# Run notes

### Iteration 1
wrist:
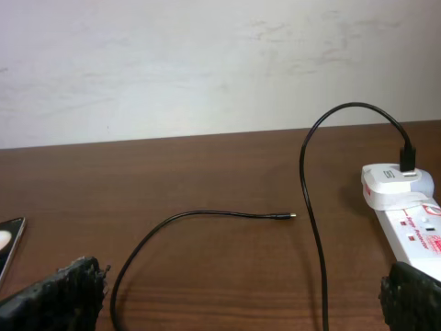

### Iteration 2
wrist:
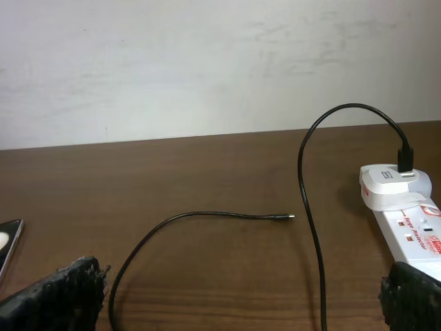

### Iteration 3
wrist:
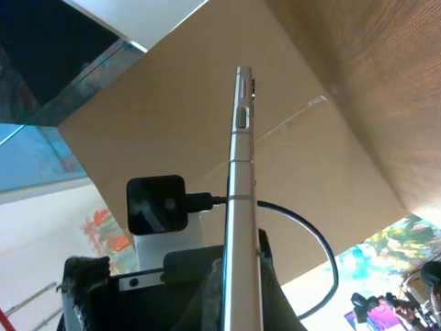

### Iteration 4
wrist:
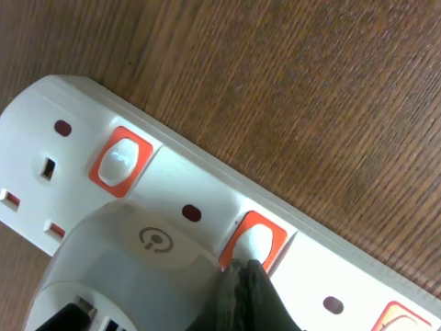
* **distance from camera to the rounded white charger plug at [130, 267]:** 0.077 m.
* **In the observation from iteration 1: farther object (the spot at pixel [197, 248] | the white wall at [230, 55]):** The white wall at [230, 55].
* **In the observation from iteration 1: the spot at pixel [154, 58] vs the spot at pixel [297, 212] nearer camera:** The spot at pixel [297, 212].
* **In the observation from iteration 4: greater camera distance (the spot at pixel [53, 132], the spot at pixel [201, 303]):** The spot at pixel [53, 132].
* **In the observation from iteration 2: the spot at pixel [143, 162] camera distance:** 0.571 m.
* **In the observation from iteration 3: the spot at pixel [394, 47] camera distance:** 0.345 m.
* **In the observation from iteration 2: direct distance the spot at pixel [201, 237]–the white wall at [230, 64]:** 0.344 m.
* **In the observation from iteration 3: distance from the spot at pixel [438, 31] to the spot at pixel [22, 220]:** 2.202 m.
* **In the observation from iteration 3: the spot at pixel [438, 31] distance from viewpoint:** 0.257 m.
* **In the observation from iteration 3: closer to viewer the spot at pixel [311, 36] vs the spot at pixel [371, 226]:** The spot at pixel [311, 36].
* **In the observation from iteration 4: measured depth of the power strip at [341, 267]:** 0.095 m.
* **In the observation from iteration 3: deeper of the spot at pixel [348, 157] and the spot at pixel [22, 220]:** The spot at pixel [22, 220].
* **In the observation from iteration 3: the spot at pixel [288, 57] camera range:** 0.801 m.
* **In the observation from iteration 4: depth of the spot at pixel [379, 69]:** 0.098 m.
